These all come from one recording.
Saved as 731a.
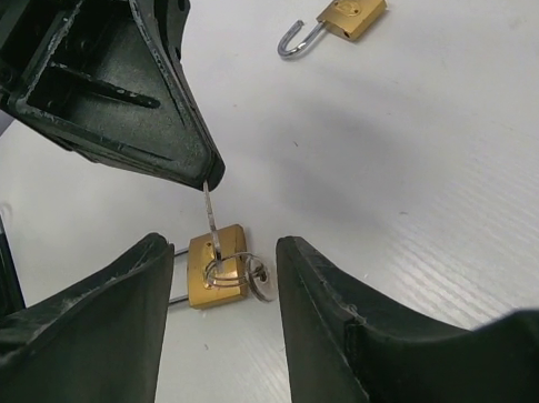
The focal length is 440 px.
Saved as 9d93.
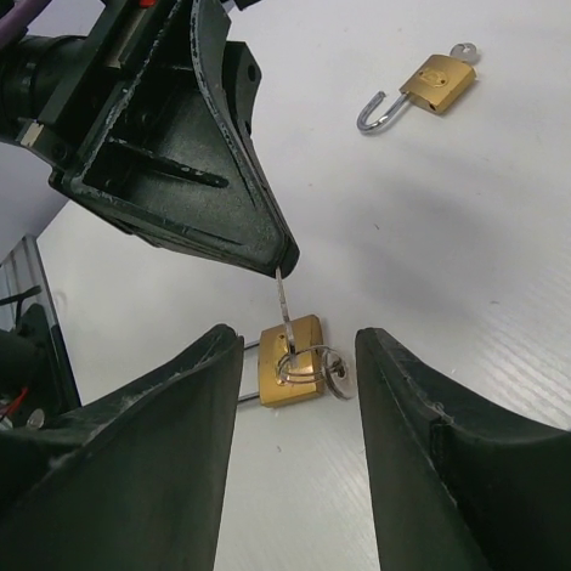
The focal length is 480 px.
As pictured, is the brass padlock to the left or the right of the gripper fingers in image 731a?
right
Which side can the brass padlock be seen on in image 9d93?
right
